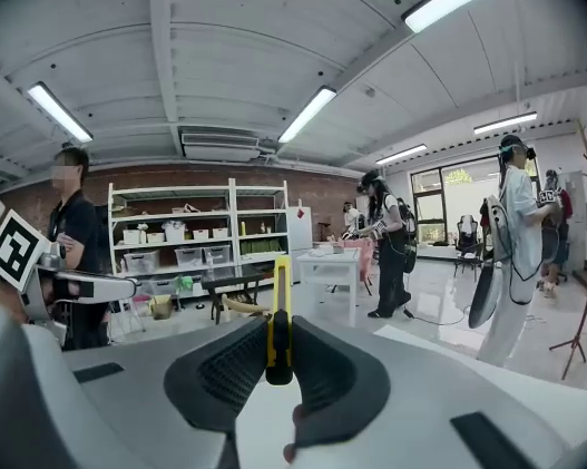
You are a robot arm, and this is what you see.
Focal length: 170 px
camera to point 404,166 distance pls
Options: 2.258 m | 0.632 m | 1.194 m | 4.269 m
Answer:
4.269 m
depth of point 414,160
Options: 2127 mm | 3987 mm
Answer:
3987 mm
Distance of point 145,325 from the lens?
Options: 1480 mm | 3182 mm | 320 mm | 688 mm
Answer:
1480 mm
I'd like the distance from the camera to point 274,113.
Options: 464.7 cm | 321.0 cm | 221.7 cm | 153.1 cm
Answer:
221.7 cm
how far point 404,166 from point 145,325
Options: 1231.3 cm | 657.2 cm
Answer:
657.2 cm
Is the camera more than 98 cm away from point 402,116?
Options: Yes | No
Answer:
Yes
